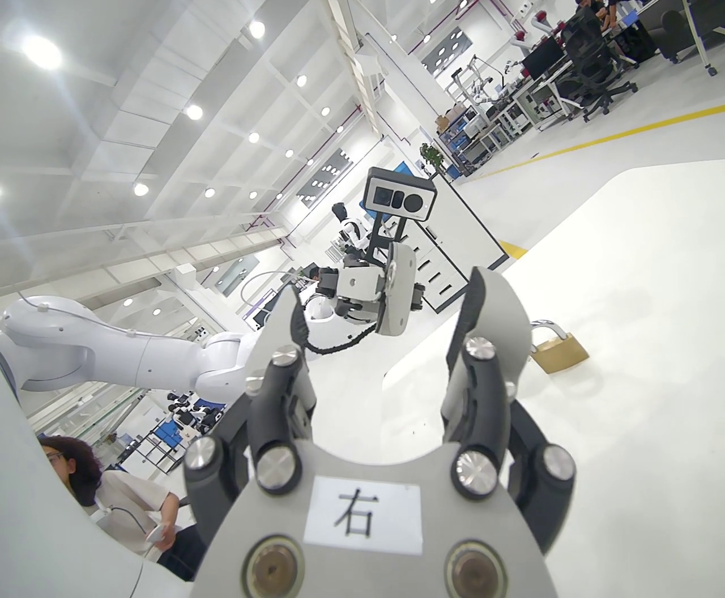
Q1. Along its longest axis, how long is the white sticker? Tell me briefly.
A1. That's around 22 mm.

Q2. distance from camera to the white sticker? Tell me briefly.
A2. I'd say 50 mm.

